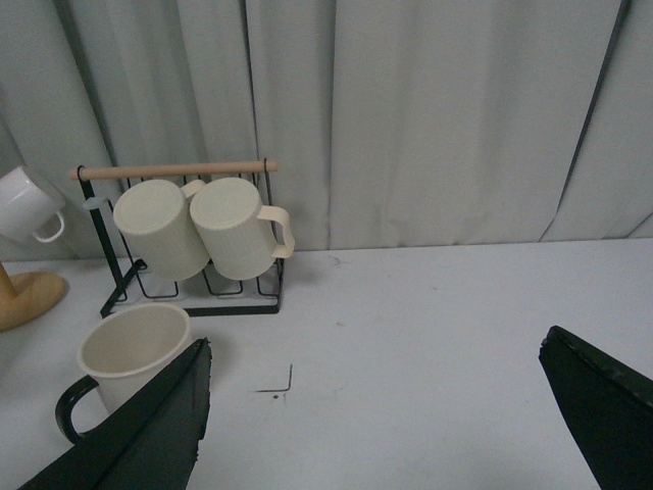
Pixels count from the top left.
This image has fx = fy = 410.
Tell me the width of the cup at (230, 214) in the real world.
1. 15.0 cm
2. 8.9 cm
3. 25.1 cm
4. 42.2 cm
2
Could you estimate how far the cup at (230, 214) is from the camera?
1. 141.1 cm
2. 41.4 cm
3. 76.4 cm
2
